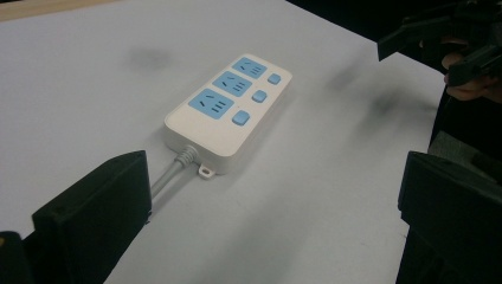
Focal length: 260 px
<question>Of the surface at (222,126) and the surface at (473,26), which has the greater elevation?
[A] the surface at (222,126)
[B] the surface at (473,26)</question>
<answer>[B]</answer>
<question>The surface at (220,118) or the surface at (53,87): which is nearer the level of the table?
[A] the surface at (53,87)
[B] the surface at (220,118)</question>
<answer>[A]</answer>
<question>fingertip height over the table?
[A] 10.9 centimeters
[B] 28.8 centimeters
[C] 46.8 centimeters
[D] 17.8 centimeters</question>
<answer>[A]</answer>
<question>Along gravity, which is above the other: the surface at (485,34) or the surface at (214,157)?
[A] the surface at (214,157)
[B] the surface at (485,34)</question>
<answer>[B]</answer>
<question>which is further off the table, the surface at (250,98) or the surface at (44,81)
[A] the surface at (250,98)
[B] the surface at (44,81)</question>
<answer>[A]</answer>
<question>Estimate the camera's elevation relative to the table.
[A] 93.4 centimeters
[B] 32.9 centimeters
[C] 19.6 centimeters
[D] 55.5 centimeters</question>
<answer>[C]</answer>
